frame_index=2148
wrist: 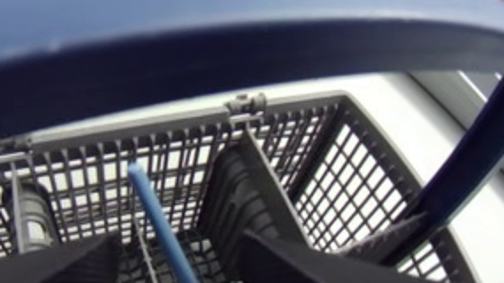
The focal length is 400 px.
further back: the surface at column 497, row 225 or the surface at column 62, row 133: the surface at column 497, row 225
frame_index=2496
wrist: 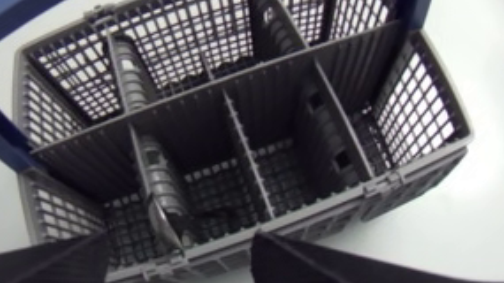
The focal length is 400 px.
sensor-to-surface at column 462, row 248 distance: 27.0cm
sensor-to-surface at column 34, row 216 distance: 17.2cm
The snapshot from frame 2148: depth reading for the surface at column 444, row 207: 14.9cm
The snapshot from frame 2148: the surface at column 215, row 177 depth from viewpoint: 19.5cm
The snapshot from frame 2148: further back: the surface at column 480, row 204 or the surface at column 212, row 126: the surface at column 480, row 204
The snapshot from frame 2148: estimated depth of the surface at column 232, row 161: 18.3cm
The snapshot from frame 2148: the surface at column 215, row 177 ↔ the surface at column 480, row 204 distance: 29.0cm
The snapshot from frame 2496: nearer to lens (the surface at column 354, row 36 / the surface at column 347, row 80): the surface at column 354, row 36
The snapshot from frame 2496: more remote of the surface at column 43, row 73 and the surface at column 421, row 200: the surface at column 421, row 200
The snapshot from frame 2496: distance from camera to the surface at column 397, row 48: 21.8cm
